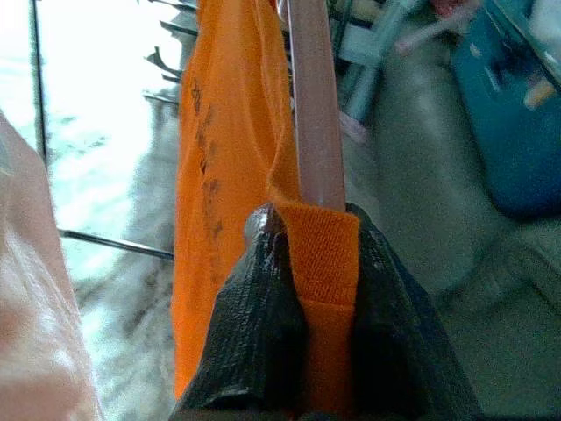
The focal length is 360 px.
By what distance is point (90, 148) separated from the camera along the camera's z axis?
106.5 cm

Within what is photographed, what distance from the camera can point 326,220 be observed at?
0.06 meters

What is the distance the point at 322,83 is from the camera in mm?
80

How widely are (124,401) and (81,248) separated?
37.0 centimetres

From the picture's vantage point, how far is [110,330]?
769mm

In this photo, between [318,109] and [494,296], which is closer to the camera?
[318,109]

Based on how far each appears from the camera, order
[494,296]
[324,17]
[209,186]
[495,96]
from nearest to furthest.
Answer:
[324,17] < [209,186] < [494,296] < [495,96]

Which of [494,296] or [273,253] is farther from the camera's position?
[494,296]

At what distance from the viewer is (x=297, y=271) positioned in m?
0.06

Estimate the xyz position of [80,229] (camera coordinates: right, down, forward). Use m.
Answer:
(-0.494, 0.052, 0.882)

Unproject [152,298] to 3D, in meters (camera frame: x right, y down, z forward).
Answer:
(-0.296, 0.208, 0.826)

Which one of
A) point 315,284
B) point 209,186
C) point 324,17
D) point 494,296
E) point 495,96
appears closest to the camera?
point 315,284

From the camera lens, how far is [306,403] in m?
0.06

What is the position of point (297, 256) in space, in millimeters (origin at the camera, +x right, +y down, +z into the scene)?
(3, 9, 63)

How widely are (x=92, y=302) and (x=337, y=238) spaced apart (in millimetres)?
875

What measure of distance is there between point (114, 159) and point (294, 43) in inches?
43.27

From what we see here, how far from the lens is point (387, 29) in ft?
4.02

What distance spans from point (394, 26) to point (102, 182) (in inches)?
41.55

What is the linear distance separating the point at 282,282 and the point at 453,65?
3.214 ft

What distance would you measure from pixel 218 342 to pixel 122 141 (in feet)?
3.87

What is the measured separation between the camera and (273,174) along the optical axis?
0.283 ft

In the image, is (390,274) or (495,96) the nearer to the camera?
(390,274)

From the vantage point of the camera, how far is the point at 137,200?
98.7 cm
